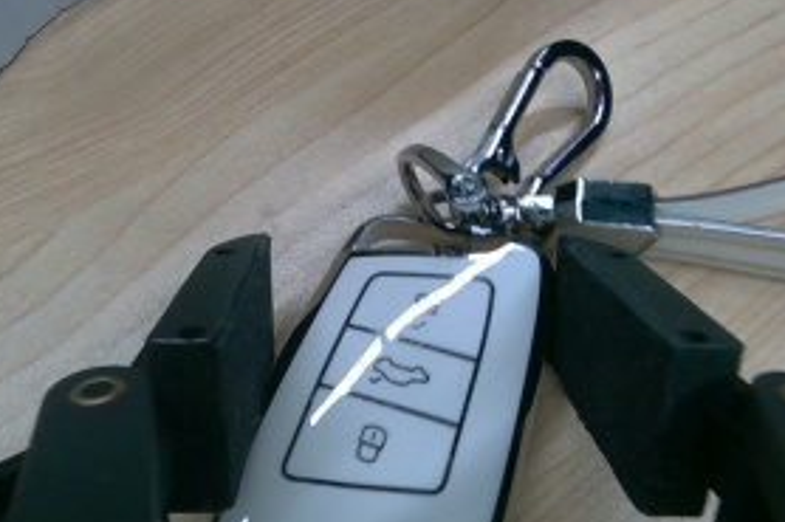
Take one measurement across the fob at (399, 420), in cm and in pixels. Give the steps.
True size ~ 3.2 cm
Endpoints: (277, 390), (515, 450)
Apparent size = sqrt((515 - 277)**2 + (450 - 390)**2) = 245 px
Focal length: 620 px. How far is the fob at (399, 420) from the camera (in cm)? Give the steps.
Depth = focal length * true size / apparent size = 620 * 3.2 / 245 = 8.1 cm
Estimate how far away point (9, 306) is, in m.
0.113
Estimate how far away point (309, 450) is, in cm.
7.9
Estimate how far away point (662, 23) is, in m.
0.140
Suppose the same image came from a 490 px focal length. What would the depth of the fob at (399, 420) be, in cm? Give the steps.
Depth = focal length * true size / apparent size = 490 * 3.2 / 245 = 6.4 cm
